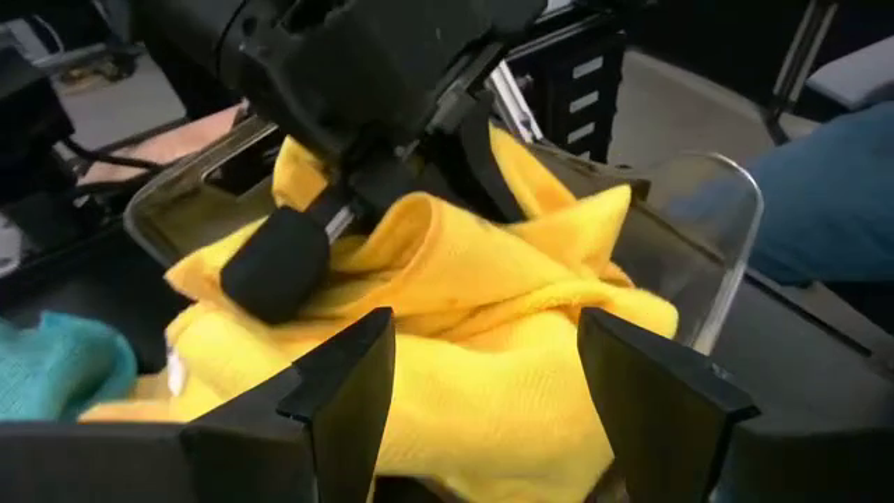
To be aimed dead at the turquoise microfiber towel at 66,358, I should move in my camera view down.
Along where the gripper points, the separation between its tips and the yellow towel at 485,285 is 0.048m.
I need to move sideways to line up with the turquoise microfiber towel at 66,358, and the move is 0.210m left.
